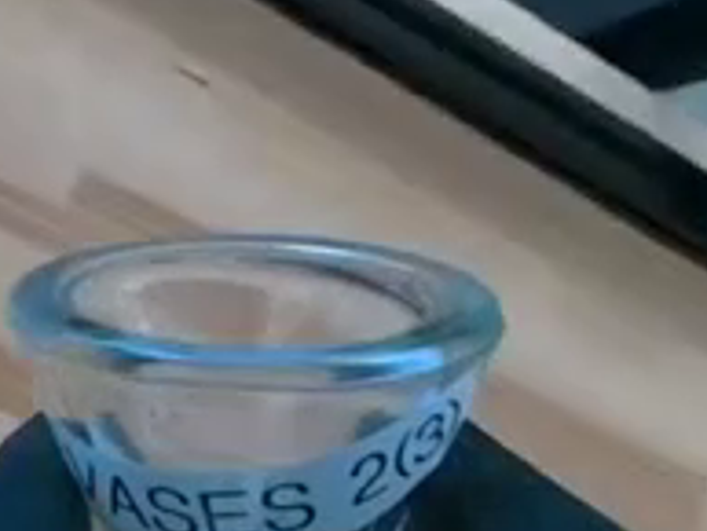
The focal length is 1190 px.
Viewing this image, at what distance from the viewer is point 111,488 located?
0.08 m

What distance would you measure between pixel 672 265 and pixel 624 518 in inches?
3.26

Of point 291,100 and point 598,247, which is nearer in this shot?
point 291,100

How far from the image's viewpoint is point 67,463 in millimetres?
88

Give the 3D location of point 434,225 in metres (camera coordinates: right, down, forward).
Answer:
(0.023, -0.012, 0.374)

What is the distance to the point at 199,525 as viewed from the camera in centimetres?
8.2

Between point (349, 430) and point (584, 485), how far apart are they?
321mm

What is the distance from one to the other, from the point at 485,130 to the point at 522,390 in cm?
8.1

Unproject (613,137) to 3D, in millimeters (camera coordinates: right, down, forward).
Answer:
(79, -41, 398)

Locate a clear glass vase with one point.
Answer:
(258, 390)

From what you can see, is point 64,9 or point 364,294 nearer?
point 364,294

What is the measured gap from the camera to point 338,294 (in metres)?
0.11

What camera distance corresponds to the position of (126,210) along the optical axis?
13.06 inches

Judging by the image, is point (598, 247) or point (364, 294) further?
point (598, 247)

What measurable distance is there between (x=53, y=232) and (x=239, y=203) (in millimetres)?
56

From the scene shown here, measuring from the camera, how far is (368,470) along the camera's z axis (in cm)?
8.4

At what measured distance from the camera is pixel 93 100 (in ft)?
1.08

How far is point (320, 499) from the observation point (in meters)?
0.08
